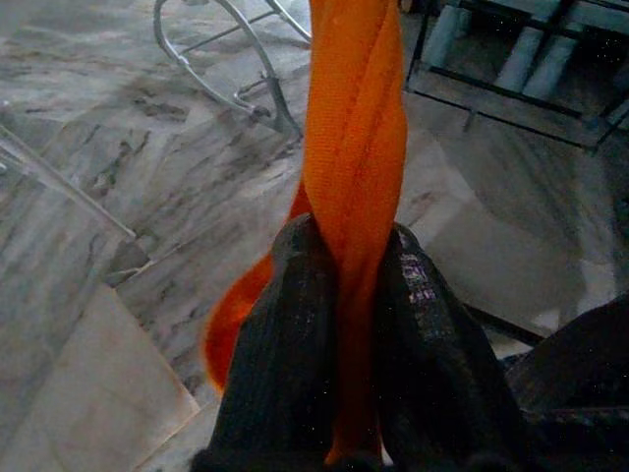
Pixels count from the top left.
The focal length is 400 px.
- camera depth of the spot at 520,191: 1.01 meters
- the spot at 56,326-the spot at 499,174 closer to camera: The spot at 56,326
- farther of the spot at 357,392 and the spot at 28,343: The spot at 28,343
